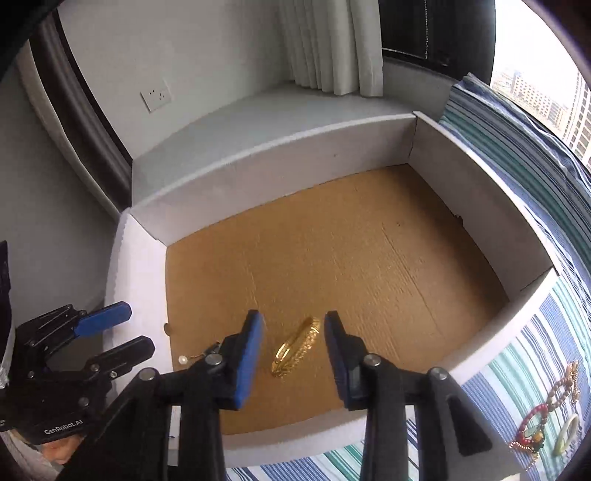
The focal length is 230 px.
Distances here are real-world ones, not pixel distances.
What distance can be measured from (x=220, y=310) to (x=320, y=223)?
172 mm

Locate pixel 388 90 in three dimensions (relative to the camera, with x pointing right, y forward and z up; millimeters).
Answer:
(286, 499, 493)

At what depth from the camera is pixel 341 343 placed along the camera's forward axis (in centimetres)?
8.6

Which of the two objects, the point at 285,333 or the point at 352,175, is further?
the point at 352,175

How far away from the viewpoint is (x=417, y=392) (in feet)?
0.200

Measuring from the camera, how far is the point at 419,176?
1.055 feet

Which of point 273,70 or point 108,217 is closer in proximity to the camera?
point 108,217

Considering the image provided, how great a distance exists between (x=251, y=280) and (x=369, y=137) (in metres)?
0.260

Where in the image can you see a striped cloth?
(517, 377)

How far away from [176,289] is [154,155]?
0.528 meters

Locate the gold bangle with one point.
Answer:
[296, 348]

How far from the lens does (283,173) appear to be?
303 millimetres

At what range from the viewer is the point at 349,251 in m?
0.275

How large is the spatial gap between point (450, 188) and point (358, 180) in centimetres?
14.6

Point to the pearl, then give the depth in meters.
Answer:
(181, 359), 0.237 meters

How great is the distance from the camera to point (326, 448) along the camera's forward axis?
0.101 meters

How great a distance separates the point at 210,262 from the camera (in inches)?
11.88

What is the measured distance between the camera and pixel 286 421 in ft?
0.614

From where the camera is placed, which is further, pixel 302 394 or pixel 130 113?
pixel 130 113

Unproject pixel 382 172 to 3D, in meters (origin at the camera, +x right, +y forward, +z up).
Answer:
(0.148, 0.336, 0.137)
